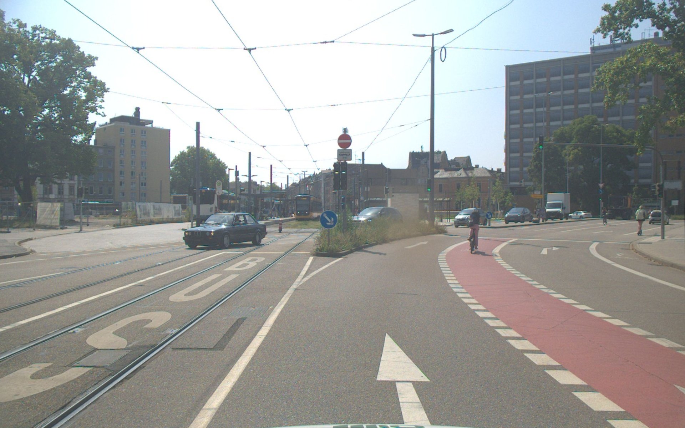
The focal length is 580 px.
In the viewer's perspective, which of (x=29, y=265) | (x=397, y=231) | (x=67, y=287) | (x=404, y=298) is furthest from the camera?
(x=397, y=231)

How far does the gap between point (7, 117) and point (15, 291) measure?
53.3m

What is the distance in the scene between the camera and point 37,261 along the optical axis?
16895 mm

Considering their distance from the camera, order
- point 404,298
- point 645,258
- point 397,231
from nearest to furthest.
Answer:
point 404,298, point 645,258, point 397,231

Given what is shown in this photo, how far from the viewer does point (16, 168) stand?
58.4m

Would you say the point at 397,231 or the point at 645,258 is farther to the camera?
the point at 397,231

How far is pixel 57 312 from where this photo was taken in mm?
8091

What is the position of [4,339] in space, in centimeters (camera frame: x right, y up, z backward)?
(-386, -138, -646)

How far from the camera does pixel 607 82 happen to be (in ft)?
98.2

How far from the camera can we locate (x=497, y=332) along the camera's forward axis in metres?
7.14

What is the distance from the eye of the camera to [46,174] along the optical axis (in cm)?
6497

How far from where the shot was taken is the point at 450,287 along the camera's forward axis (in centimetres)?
1155

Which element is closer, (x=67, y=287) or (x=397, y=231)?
(x=67, y=287)

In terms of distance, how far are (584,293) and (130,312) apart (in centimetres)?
827

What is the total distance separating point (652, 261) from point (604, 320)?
41.5ft

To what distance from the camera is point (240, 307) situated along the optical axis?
28.9ft

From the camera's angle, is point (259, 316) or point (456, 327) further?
point (259, 316)

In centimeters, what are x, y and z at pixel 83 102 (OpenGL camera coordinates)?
(-3226, 1258, -7028)

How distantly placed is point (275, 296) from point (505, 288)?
15.6 ft

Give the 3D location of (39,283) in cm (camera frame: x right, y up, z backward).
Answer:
(-598, -134, -1114)

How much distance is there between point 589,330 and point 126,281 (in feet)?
28.5

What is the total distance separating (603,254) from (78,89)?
62184 mm

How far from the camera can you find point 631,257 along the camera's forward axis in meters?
20.7
